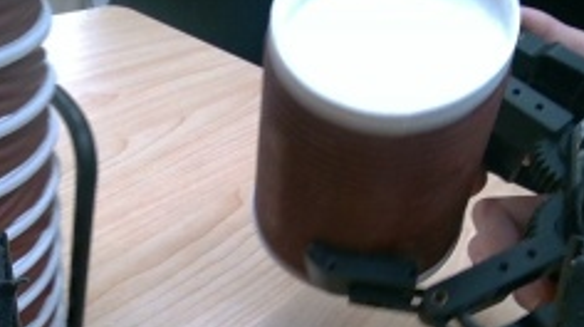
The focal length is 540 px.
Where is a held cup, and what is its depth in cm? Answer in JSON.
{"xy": [377, 105], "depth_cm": 14.3}
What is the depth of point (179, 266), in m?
0.30
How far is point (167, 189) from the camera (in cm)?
35.8
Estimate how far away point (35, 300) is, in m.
0.16
